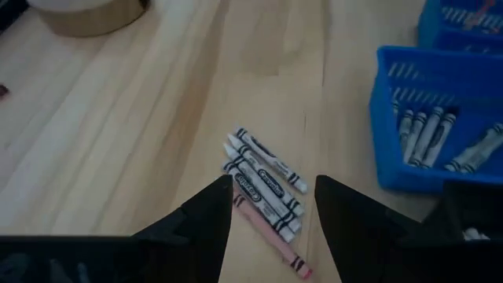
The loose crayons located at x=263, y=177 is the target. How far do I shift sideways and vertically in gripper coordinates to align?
Left by 0.1in, then down by 1.6in.
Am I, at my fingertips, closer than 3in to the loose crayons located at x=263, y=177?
Nope.
